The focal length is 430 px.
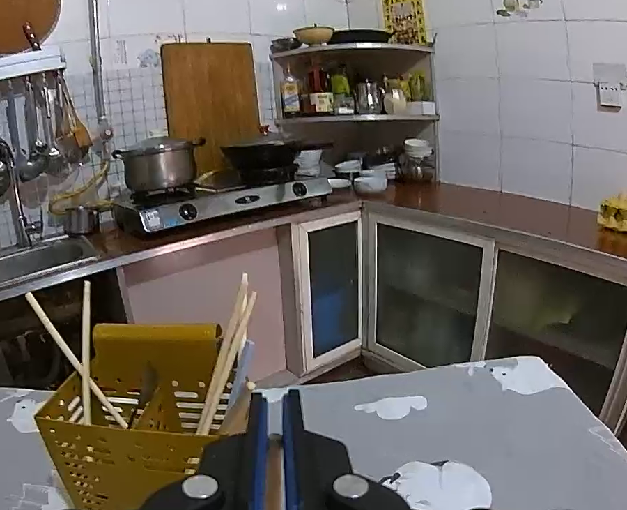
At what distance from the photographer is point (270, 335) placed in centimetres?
154.2

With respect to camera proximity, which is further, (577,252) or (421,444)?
(577,252)

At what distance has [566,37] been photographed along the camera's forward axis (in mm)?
1296

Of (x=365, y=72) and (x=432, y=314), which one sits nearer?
(x=432, y=314)

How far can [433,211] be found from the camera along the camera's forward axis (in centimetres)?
139.7

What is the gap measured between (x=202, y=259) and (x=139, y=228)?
0.214 m

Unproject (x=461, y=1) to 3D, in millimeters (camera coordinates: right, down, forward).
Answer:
(679, -1134, 1595)

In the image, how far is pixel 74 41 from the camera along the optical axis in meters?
1.311

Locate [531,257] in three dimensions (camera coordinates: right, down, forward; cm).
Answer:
(62.0, -0.5, 111.1)

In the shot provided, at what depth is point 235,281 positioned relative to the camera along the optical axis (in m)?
1.385

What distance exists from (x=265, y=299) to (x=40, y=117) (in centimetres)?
106.6

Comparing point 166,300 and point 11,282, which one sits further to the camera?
point 166,300

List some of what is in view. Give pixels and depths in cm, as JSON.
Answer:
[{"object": "yellow holder", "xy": [132, 447], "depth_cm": 24.7}]

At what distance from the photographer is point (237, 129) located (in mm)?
1825

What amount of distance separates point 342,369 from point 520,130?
125.4 centimetres

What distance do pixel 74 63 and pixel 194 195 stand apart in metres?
0.755

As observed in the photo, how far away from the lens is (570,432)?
0.378m

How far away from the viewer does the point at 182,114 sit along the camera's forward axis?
1.650m
